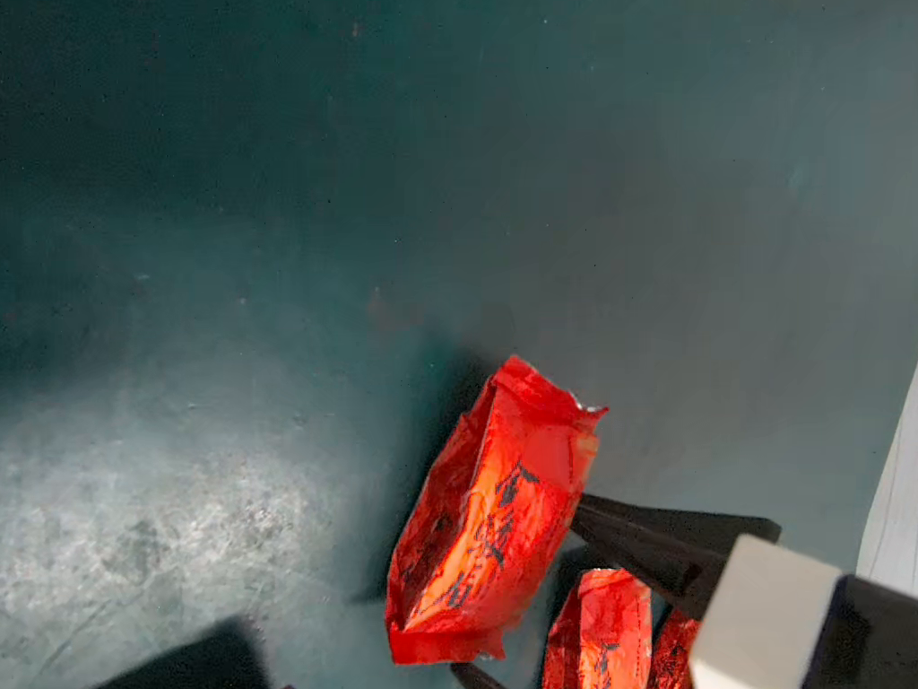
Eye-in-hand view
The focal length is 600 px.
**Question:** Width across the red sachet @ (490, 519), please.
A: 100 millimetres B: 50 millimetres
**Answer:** B: 50 millimetres

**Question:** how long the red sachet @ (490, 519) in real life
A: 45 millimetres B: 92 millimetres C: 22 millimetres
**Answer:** B: 92 millimetres

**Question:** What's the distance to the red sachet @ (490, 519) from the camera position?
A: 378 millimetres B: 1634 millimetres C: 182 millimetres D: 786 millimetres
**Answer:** C: 182 millimetres

